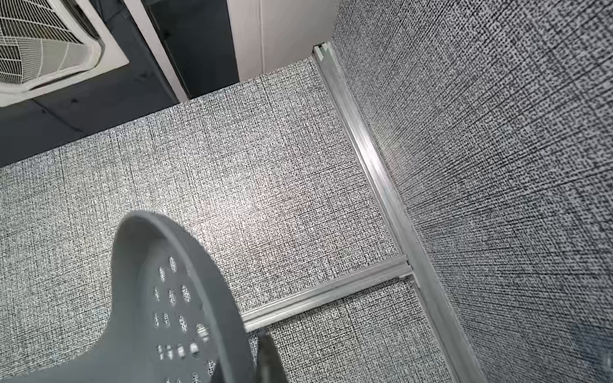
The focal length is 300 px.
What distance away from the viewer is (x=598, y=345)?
1.234 ft

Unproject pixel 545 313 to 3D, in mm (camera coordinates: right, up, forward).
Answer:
(278, -137, 425)

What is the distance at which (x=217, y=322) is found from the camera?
78mm

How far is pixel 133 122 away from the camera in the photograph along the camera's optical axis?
2.035 feet

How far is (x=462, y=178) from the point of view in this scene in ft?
1.525

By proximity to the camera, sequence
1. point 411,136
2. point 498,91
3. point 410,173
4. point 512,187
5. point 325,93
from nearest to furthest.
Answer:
point 498,91
point 512,187
point 411,136
point 410,173
point 325,93

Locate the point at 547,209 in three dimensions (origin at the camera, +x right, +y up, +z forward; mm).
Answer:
(242, -16, 365)

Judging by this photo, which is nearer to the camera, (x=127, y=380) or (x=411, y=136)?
(x=127, y=380)

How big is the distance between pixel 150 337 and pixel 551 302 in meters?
0.444

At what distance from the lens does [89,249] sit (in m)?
0.561

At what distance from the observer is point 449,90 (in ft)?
1.397

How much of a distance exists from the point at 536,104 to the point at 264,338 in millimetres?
350

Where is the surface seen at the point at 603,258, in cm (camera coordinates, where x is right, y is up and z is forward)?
(26.3, -5.6, 33.2)

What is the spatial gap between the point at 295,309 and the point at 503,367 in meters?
0.325

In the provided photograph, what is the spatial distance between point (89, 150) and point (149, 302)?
0.630 metres

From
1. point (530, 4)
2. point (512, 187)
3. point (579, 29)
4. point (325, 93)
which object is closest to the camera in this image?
point (579, 29)

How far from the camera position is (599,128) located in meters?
0.291

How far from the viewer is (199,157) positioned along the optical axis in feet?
1.993

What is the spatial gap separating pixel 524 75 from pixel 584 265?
183 mm

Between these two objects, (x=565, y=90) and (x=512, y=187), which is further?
(x=512, y=187)

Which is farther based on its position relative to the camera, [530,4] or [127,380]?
[530,4]

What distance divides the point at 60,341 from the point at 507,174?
0.788 metres

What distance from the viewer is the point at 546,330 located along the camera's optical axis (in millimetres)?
434
